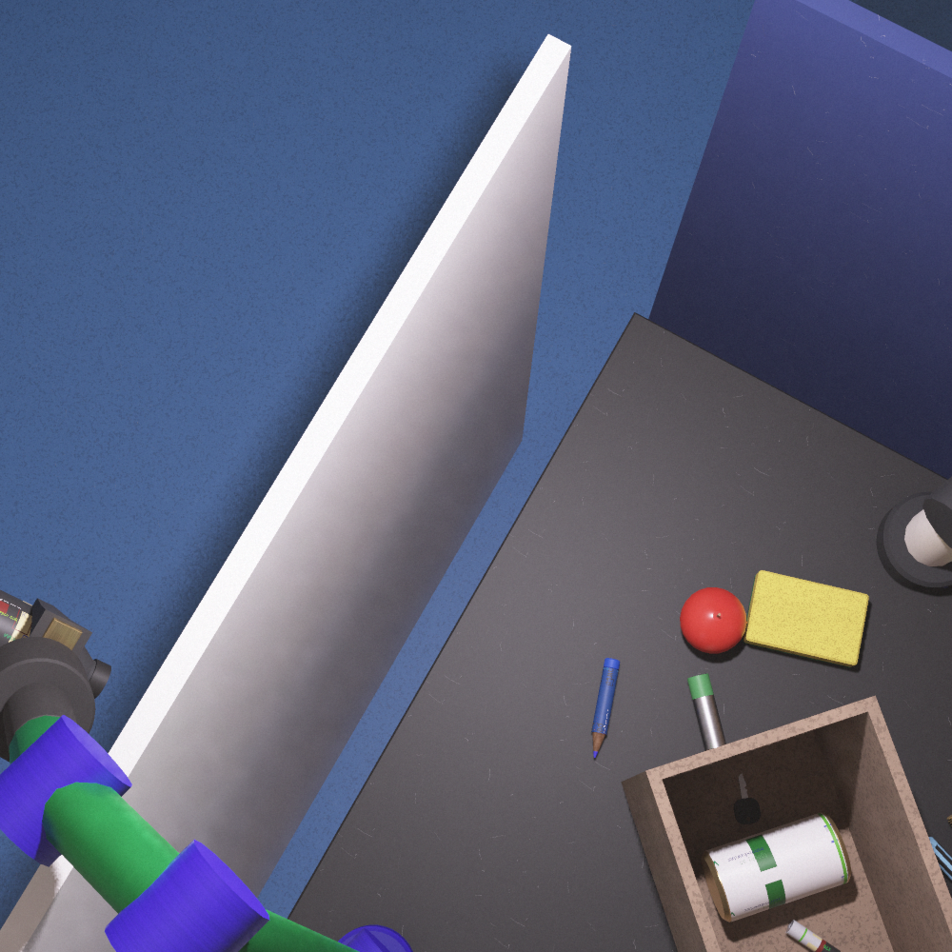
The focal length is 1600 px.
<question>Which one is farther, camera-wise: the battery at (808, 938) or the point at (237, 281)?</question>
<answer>The point at (237, 281), I'd say.</answer>
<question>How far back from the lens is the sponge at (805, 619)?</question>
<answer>Maybe 1.5 m.</answer>
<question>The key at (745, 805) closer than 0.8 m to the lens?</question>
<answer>no</answer>
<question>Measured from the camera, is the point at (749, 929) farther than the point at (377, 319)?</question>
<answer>yes</answer>
